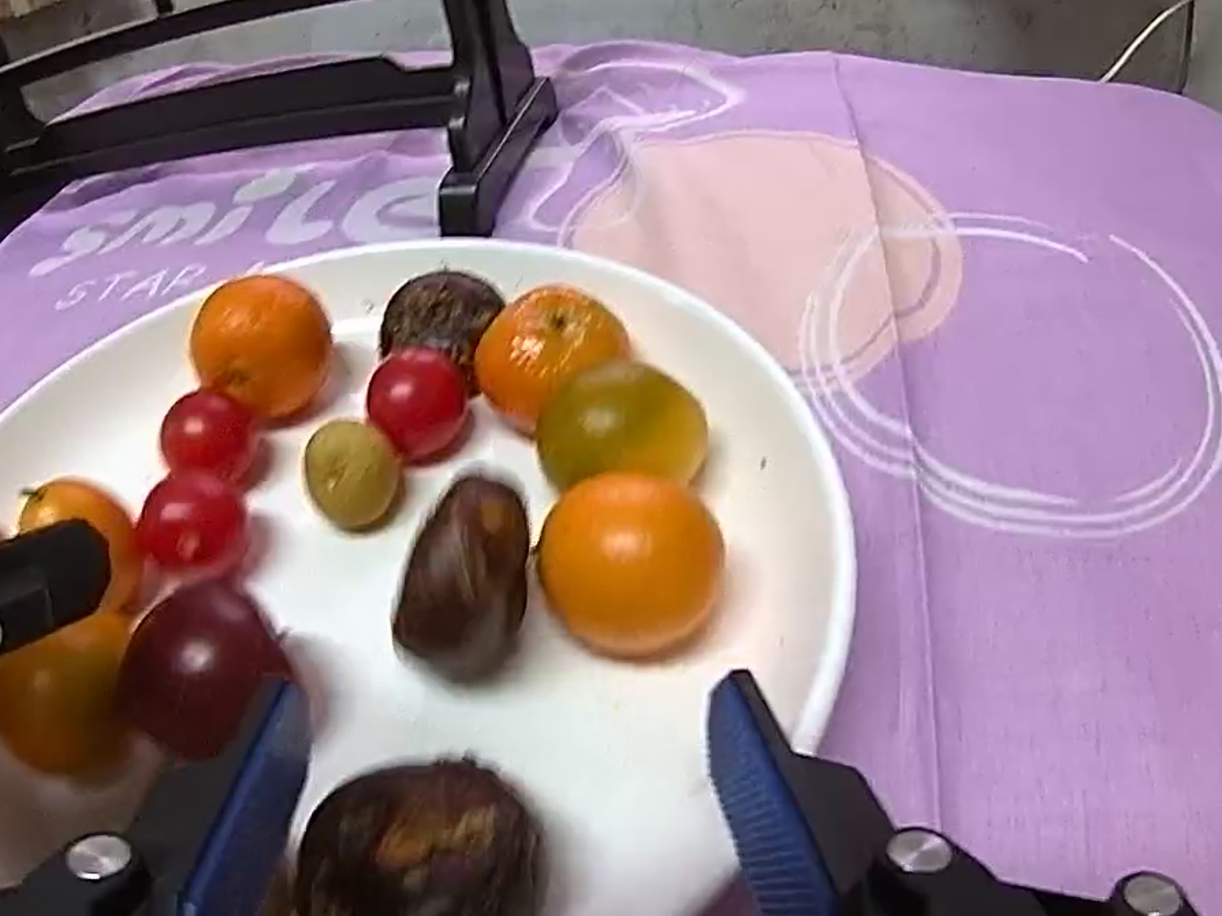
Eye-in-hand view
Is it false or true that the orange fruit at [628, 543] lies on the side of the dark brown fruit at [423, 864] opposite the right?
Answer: false
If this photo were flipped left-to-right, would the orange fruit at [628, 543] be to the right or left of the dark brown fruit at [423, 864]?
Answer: left
